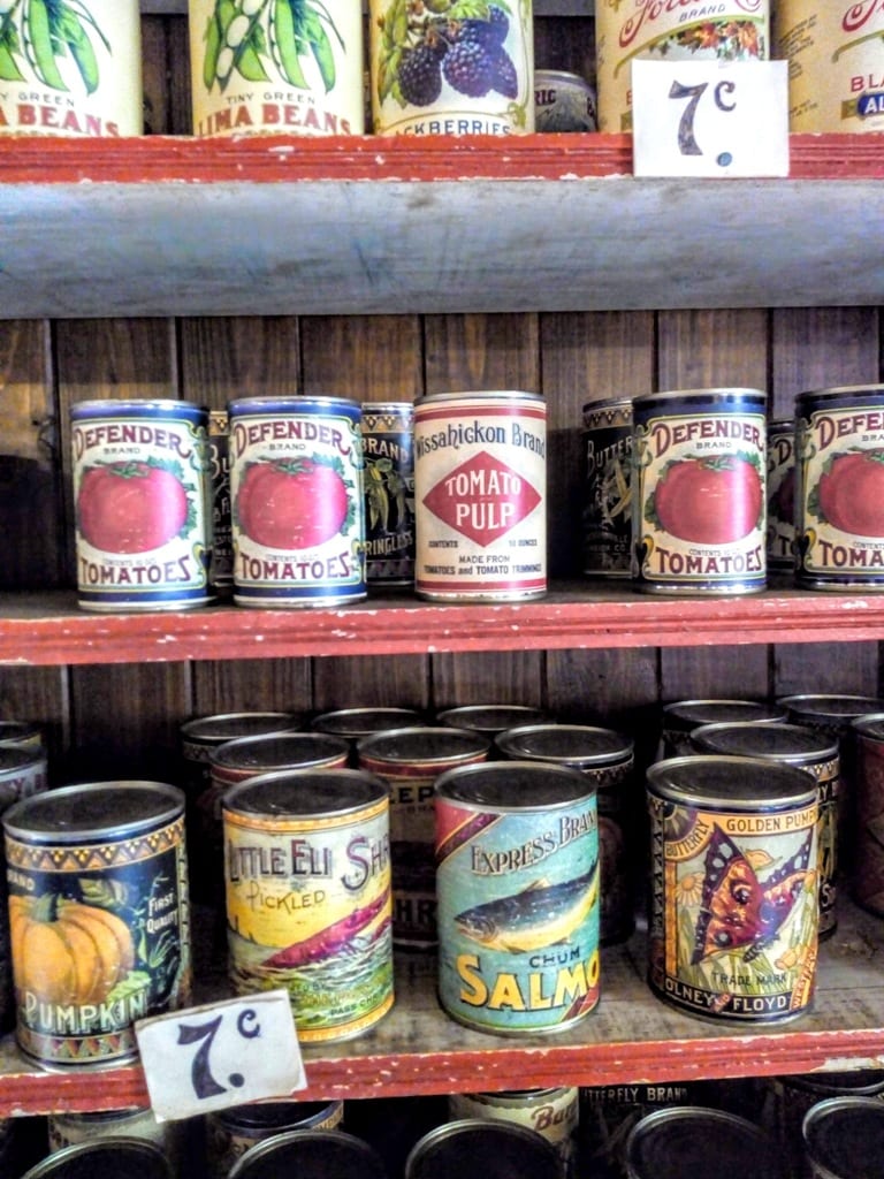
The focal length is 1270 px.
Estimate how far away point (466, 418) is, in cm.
58.5
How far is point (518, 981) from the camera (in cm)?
58.5
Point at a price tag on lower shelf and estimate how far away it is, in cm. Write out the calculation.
Location: (221, 1055)
Edges: (144, 1073), (296, 1037)
Apparent span = sqrt((296 - 144)^2 + (1073 - 1037)^2) = 156 px
Actual span: about 7.0 cm
Depth = focal length * actual span / apparent span = 1270 * 7.0 / 156 = 57.0 cm
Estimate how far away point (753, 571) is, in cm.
59.5
